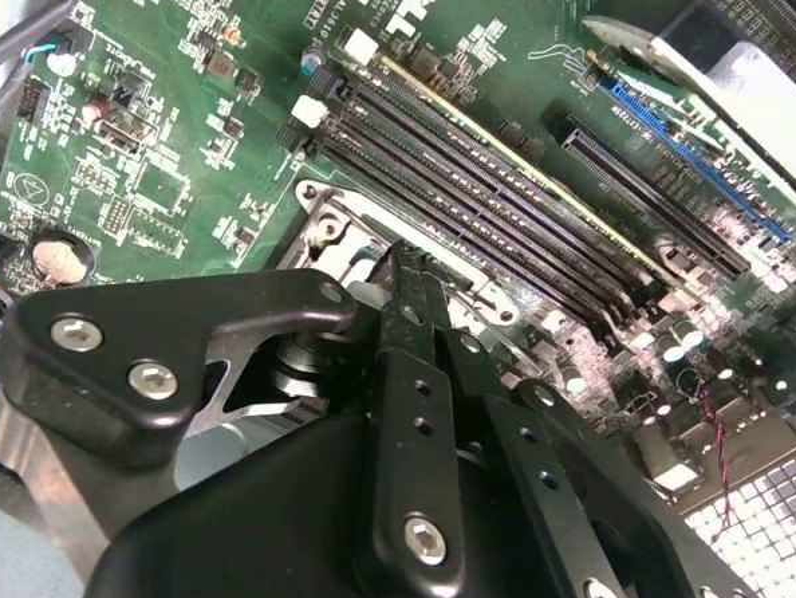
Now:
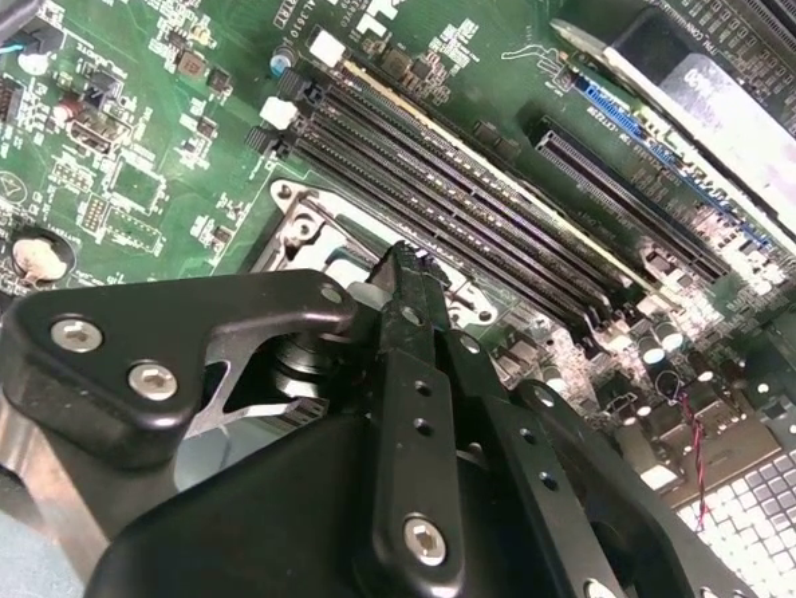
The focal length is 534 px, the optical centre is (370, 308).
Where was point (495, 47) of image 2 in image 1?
[522, 47]
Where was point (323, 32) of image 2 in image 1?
[357, 31]
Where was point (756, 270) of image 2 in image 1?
[775, 267]
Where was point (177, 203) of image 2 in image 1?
[201, 204]
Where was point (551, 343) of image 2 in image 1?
[571, 343]
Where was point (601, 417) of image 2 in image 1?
[619, 417]
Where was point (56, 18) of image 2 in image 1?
[87, 18]
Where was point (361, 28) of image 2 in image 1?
[390, 29]
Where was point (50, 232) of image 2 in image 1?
[70, 235]
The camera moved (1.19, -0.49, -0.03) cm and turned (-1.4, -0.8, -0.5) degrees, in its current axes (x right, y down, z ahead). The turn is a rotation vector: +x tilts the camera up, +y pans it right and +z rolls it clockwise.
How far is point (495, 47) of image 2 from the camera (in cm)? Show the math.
Match in image 1: (522, 47)
Lens distortion: small
Corrected for the turn = (522, 47) rotated by (1.4, 0.8, 0.5) degrees = (534, 31)
Disparity in x = 534 - 495 = 39 px
Pixels from centre = 534 - 370 = 164 px
Depth = (focal length · move right - pixels from centre · move ahead) / disparity = (534 · 1.19 - 164 · (-0.03)) / 39 = (635.46 - (-4.92)) / 39 = 640.38 / 39 = 16.4 cm
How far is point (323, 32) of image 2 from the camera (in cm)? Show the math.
Match in image 1: (357, 31)
Lens distortion: small
Corrected for the turn = (357, 31) rotated by (1.4, 0.8, 0.5) degrees = (367, 14)
Disparity in x = 367 - 323 = 44 px
Pixels from centre = 367 - 370 = -3 px
Depth = (focal length · move right - pixels from centre · move ahead) / disparity = (534 · 1.19 - (-3) · (-0.03)) / 44 = (635.46 - 0.09) / 44 = 635.37 / 44 = 14.4 cm
